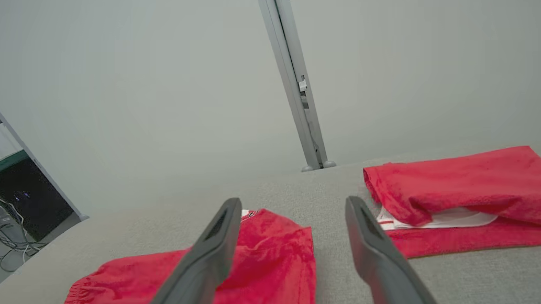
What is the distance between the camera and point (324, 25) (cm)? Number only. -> 69.4
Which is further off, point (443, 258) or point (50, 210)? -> point (50, 210)
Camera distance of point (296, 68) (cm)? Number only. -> 74.8
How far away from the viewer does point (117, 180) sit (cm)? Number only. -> 100.5
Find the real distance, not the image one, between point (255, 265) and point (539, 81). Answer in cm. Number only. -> 82.1
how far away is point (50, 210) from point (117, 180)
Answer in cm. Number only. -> 94.1
